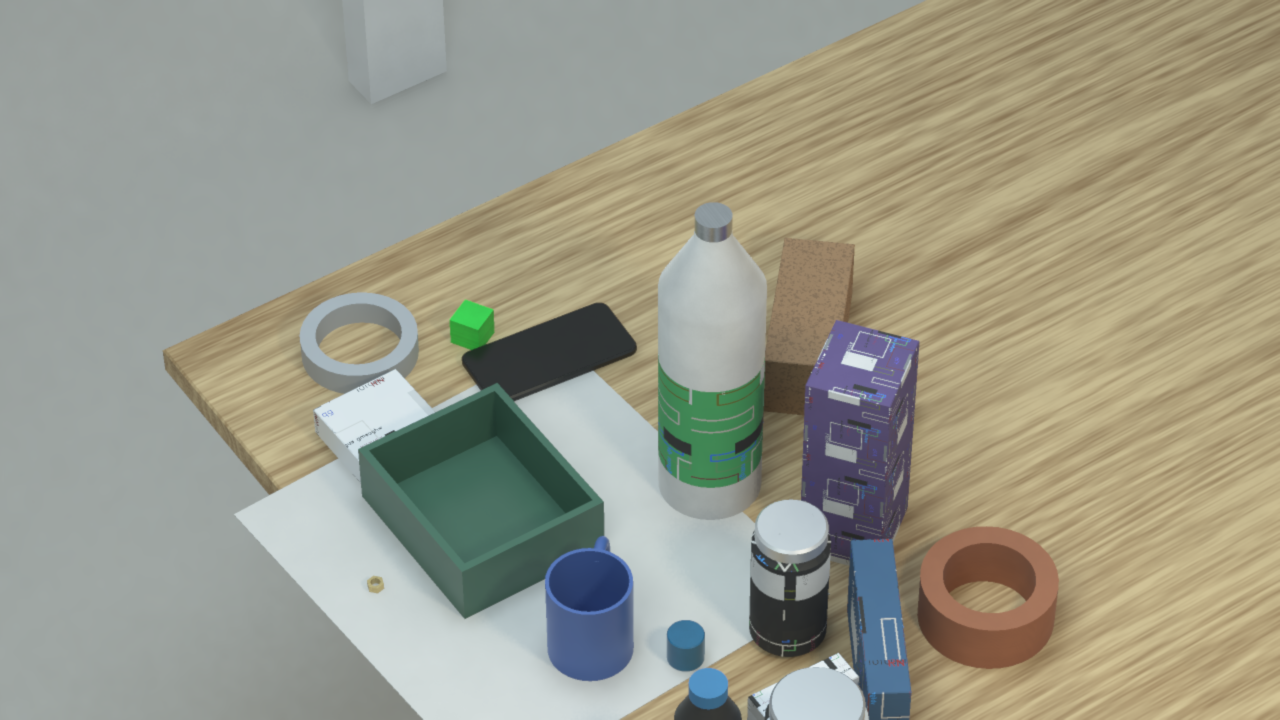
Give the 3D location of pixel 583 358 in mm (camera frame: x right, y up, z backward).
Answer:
(-50, 1, -3179)

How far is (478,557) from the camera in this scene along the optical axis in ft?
9.67

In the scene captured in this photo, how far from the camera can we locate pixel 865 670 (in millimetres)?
2828

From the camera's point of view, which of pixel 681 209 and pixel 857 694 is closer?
pixel 857 694

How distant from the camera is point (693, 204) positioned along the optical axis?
131.18 inches

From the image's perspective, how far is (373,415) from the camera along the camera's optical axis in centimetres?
310.2

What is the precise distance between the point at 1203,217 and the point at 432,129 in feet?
4.34

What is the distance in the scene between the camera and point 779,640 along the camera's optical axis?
292.8 centimetres

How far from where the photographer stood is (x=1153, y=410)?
314.5cm

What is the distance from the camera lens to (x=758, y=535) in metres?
2.87

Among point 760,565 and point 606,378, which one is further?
point 606,378

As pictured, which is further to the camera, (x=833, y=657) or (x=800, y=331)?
(x=800, y=331)

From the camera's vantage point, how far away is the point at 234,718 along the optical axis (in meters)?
3.74

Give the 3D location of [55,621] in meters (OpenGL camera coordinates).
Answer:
(-0.620, -0.277, -3.836)

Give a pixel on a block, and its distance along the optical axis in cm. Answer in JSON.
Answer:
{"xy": [471, 325], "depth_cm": 318.1}

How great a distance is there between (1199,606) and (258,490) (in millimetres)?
1319

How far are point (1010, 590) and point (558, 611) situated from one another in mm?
390

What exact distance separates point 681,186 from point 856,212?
6.48 inches
